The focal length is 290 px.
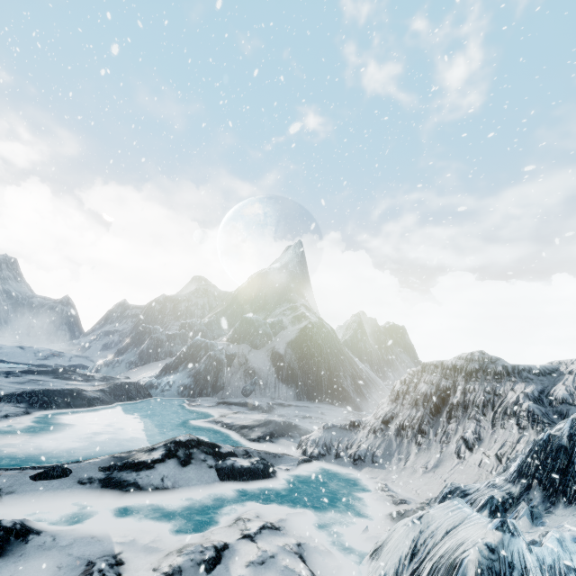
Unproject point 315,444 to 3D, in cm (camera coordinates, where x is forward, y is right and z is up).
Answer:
(1273, 121, -690)

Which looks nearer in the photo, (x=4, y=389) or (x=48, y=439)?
(x=48, y=439)

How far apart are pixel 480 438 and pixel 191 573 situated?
34.3ft

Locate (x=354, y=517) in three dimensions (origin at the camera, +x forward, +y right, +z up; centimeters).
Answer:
(775, 178, -618)

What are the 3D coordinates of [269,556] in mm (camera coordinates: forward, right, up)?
(5234, -335, -4883)

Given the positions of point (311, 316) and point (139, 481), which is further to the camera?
point (311, 316)

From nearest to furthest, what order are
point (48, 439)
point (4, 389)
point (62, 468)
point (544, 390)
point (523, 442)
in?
point (62, 468) < point (523, 442) < point (544, 390) < point (48, 439) < point (4, 389)

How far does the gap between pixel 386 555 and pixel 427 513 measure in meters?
1.11

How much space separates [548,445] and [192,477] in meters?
9.56

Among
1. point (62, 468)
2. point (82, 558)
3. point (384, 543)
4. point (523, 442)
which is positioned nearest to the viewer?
point (82, 558)

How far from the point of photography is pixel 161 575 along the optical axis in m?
4.55

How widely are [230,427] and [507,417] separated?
503 inches

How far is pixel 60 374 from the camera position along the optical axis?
2609 centimetres

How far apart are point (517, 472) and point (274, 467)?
725 centimetres

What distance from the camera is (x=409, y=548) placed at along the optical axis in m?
5.20

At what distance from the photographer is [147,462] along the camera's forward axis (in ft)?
27.8

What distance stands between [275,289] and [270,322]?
17.4 metres

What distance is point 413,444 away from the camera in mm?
11750

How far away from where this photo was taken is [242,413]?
19.5m

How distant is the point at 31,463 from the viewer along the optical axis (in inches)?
356

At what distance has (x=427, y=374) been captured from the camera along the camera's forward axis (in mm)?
14102

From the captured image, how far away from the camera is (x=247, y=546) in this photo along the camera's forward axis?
18.0 ft

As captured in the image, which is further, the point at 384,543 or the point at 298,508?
the point at 298,508
